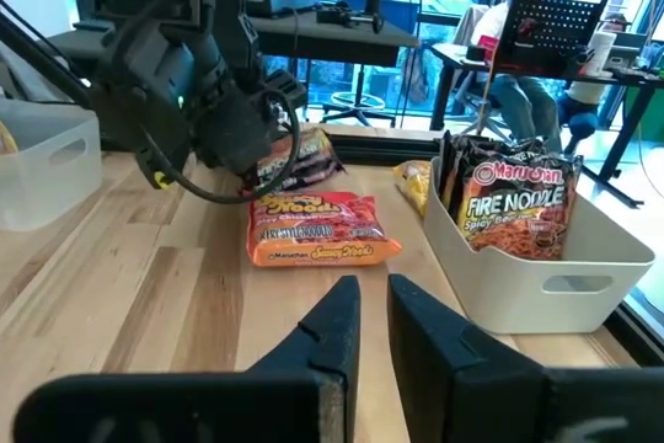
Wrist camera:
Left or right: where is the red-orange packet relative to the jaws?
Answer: left
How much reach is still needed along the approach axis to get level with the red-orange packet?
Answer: 25.0 centimetres
